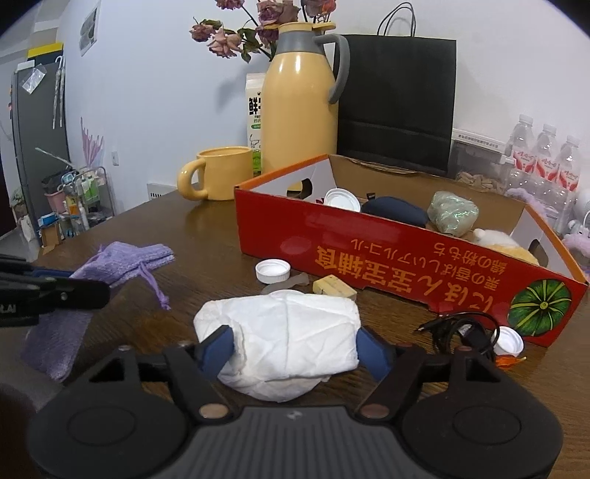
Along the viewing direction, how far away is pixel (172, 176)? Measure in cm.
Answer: Approximately 102.4 centimetres.
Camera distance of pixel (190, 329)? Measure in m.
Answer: Approximately 0.189 metres.
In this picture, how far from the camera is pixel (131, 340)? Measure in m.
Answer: Approximately 0.174 metres.
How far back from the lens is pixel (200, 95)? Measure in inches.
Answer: Approximately 30.2 inches.
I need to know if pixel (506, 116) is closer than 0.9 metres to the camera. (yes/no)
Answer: Yes.
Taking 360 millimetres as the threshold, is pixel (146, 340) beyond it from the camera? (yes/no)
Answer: No.
